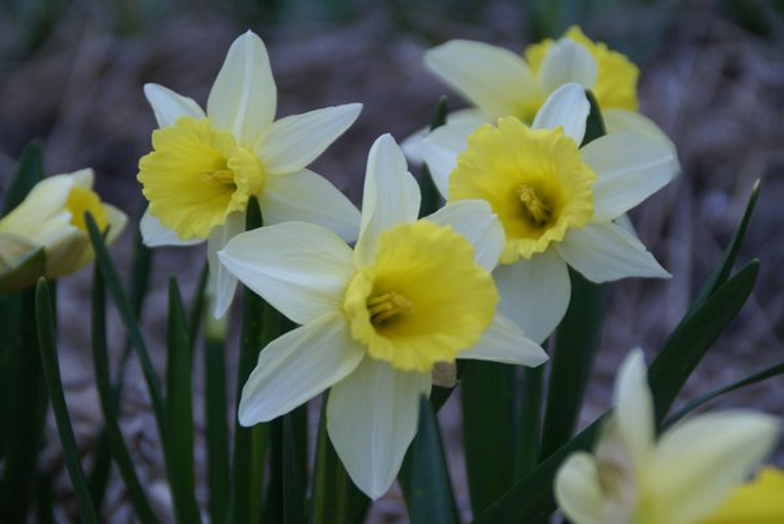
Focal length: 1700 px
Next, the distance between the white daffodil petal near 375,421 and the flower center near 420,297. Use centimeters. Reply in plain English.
It comes to 3.6 centimetres.

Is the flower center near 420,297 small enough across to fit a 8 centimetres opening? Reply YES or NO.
YES.

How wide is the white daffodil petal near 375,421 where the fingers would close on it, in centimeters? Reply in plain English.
Roughly 2.5 centimetres.

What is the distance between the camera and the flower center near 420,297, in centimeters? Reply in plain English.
46.5 centimetres.

